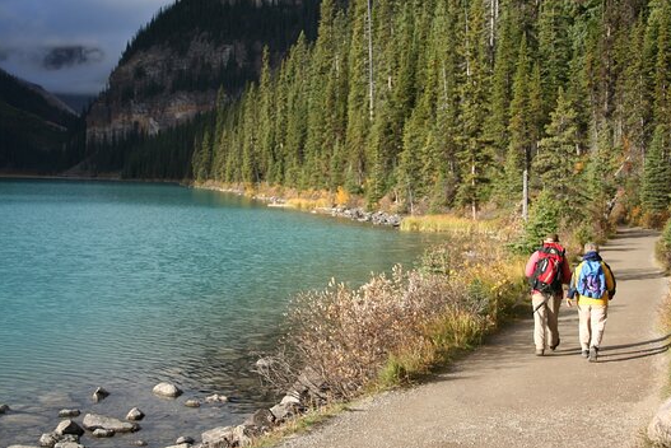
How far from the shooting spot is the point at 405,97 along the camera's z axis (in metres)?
74.0

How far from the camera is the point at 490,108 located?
58.2 meters

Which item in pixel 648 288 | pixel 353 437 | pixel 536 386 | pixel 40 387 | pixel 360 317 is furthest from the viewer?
pixel 648 288

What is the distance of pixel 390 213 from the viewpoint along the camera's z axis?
62118 millimetres

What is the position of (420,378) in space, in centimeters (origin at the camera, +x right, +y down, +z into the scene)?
(138, 250, 1062)

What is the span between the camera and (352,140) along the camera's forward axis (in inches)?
3132

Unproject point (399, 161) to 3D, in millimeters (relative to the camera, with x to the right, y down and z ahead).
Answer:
(6911, -6841, 70186)

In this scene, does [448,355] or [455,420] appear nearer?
[455,420]

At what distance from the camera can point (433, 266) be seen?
1712 centimetres

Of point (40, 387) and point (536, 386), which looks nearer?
point (536, 386)

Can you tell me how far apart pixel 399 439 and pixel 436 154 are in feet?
163

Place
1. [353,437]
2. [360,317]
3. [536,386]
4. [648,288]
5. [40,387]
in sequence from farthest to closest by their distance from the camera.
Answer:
[648,288], [40,387], [360,317], [536,386], [353,437]

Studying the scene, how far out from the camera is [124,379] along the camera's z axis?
15192 millimetres

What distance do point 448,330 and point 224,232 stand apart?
37328 millimetres

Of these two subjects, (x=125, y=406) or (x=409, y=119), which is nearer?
(x=125, y=406)

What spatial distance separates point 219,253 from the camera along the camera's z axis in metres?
36.6

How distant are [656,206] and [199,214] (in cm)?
4272

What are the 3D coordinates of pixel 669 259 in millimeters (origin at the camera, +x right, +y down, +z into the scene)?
(11189, 1169, 21763)

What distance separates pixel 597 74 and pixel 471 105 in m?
15.8

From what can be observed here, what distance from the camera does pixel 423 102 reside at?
67.7 meters

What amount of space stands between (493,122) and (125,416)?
49.0 meters

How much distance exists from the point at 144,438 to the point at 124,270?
20.4m

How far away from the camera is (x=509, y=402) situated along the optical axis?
929cm
